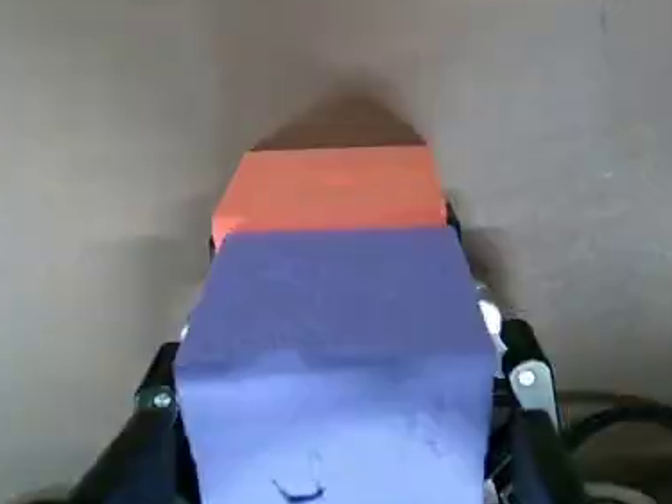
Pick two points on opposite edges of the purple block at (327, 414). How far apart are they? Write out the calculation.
Physical span ≈ 5.5 cm
Opposite edges: (184, 419), (489, 410)
Span in pixels = √((489 - 184)² + (419 - 410)²) = 305 px
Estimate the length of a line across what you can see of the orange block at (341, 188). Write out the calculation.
Physical span ≈ 6.3 cm
Opposite edges: (223, 199), (438, 180)
Span in pixels = √((438 - 223)² + (199 - 180)²) = 216 px
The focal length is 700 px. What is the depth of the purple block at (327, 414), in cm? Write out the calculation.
Depth = focal length · physical span / span in pixels = 700 · 5.5 / 305 = 12.6 cm
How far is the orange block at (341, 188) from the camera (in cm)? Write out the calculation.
Depth = focal length · physical span / span in pixels = 700 · 6.3 / 216 = 20.4 cm
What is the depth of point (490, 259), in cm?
25.0
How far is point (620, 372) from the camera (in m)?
0.27
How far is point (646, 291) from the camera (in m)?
0.26
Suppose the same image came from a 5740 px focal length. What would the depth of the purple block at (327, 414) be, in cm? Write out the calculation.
Depth = focal length · physical span / span in pixels = 5740 · 5.5 / 305 = 103.5 cm
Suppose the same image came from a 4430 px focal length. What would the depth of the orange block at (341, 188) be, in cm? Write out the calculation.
Depth = focal length · physical span / span in pixels = 4430 · 6.3 / 216 = 129.2 cm
